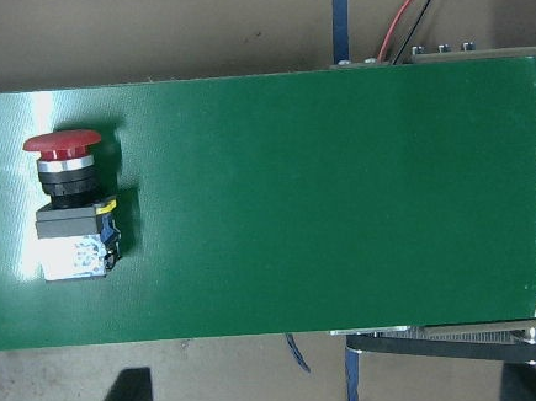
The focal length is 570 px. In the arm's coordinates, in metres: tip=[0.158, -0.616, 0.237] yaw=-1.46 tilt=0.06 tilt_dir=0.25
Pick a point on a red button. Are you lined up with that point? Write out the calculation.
Red button: pixel (60, 144)
Going straight down, the gripper lands at: (305, 256)
Error right in the image ≈ -0.130 m
Error up in the image ≈ 0.067 m
Image right, in the arm's axes = (cos(yaw), sin(yaw)) = (cos(-1.46), sin(-1.46)) = (0.111, -0.994)
Image up, in the arm's axes = (-sin(yaw), cos(yaw)) = (0.994, 0.111)
Move = error right · image right + error up · image up = -0.130 · (0.111, -0.994) + 0.067 · (0.994, 0.111) = (0.052, 0.137) m
Goal = tip + move = (0.158, -0.616) + (0.052, 0.137) = (0.210, -0.479) m
Distance to move = √(0.052² + 0.137²) = 0.147 m
Lined up (within 0.02 m)? 0.147 ≥ 0.02, so no
